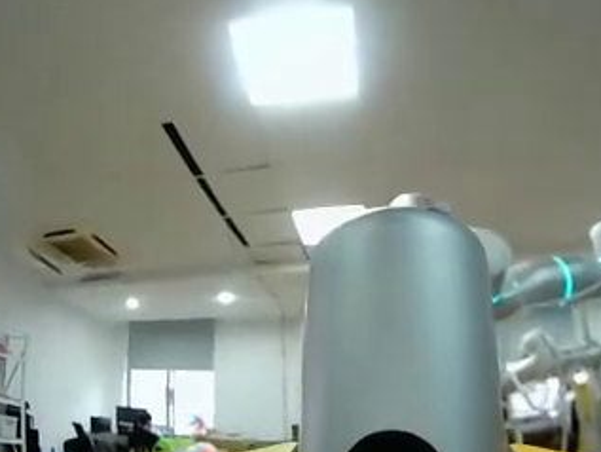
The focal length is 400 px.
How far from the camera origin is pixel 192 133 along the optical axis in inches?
97.73

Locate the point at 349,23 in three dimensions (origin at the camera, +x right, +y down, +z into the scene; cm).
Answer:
(17.1, -94.1, 169.9)

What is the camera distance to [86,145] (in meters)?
2.48

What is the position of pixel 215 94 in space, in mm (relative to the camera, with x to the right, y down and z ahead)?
(-517, -748, 2193)

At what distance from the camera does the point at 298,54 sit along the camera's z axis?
6.092 ft

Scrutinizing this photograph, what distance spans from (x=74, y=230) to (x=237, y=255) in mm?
1720

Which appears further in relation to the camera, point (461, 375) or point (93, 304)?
point (93, 304)

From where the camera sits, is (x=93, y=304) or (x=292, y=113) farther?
(x=93, y=304)

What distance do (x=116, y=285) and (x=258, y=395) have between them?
223.6cm

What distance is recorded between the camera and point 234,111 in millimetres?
2320

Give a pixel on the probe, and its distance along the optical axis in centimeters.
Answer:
(400, 375), 7.8 centimeters

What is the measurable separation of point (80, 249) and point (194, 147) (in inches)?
86.17

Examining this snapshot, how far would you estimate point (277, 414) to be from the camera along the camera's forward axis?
4663mm

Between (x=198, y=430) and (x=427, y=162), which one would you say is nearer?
(x=427, y=162)

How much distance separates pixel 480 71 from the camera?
1932 millimetres

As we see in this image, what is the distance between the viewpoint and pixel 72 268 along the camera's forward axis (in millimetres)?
4254

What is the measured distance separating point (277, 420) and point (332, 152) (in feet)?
11.60

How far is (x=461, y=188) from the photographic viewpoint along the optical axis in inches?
115.83
